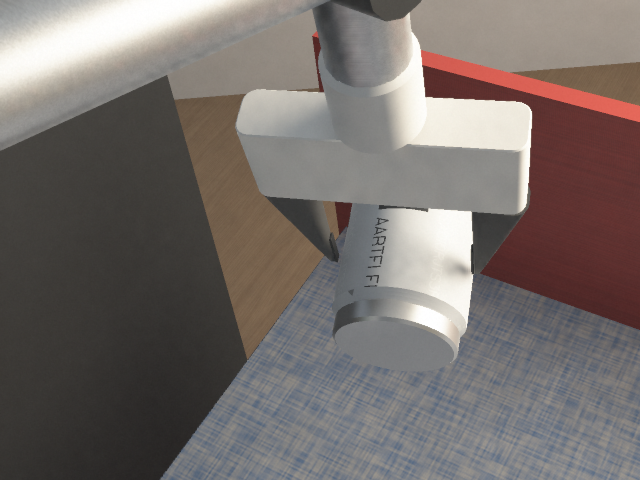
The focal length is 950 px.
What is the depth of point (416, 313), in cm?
56.0
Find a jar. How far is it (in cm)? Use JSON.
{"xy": [403, 286], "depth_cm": 56.3}
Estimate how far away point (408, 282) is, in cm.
56.5
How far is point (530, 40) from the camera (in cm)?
254.4
